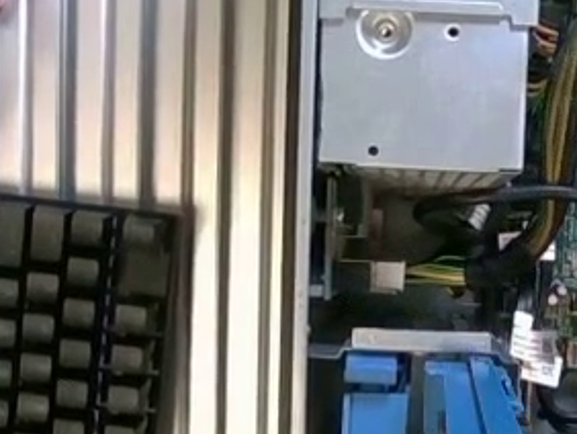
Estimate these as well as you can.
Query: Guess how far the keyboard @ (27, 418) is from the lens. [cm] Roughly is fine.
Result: It's 40 centimetres away.
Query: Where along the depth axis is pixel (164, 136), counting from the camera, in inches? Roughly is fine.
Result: Somewhere near 17 inches.
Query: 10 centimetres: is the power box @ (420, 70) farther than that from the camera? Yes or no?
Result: Yes.
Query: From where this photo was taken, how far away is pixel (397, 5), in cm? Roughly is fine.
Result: Depth: 25 centimetres.
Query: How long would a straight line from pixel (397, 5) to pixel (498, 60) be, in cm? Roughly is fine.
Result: The distance is about 3 centimetres.
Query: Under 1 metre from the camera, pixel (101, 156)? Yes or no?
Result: Yes.
